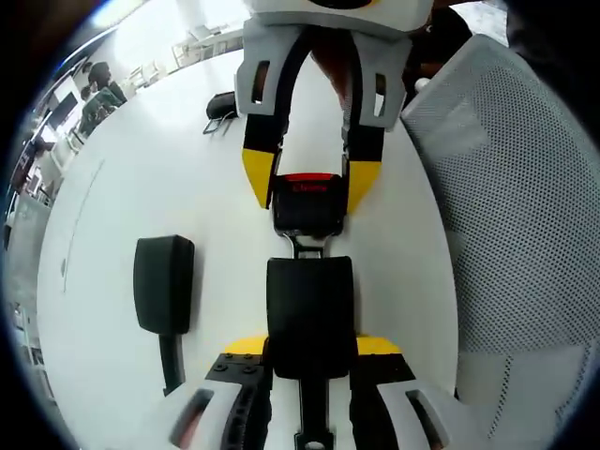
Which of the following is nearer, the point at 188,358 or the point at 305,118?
the point at 188,358

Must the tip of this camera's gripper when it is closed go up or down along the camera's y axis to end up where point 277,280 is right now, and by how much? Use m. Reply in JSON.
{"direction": "up", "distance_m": 0.036}

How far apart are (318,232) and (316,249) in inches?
0.49

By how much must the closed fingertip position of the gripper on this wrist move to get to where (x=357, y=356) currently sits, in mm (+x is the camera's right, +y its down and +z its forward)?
(19, -5, -39)

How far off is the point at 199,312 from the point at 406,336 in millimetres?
151

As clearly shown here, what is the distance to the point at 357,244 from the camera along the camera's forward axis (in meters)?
0.14

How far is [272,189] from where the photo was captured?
0.14 meters

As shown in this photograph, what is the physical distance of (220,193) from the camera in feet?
0.52

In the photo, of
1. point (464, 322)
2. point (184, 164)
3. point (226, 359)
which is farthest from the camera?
point (184, 164)

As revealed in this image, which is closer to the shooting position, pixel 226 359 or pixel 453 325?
pixel 226 359

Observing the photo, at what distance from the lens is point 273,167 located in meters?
0.12

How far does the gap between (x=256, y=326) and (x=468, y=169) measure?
230 millimetres

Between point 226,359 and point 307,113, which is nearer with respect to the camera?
point 226,359

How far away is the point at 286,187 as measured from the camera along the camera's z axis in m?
0.13

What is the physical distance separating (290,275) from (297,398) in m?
0.09

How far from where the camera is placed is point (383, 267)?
135 mm

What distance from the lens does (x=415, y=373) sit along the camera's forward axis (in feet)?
0.35

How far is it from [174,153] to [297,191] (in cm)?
17.3

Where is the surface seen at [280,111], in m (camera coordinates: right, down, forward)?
(-0.015, -0.072, 0.096)

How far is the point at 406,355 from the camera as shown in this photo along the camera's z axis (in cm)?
11.2

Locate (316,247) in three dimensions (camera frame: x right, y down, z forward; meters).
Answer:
(0.006, 0.007, 0.134)

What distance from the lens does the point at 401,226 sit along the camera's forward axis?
0.477 feet

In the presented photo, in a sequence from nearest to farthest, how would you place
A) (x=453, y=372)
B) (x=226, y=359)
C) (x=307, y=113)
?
(x=226, y=359) < (x=453, y=372) < (x=307, y=113)

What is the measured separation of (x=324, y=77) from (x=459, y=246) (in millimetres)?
294

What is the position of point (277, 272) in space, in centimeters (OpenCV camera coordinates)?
(-1.6, 1.9, 10.5)

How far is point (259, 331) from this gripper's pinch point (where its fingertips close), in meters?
0.04

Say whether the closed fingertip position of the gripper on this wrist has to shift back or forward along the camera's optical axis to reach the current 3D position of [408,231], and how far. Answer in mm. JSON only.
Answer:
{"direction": "forward", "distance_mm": 28}
